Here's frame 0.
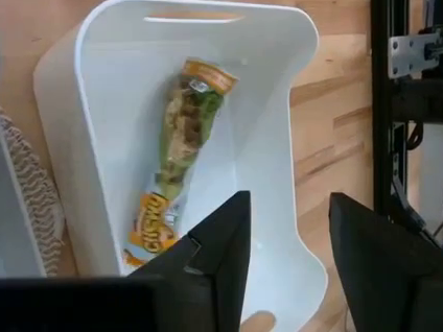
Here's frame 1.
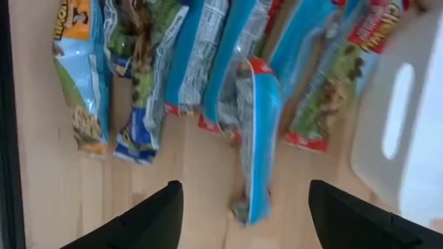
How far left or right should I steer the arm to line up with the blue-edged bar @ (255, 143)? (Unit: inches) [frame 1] 0.3 right
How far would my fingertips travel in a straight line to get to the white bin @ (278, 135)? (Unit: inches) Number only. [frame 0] 4.9
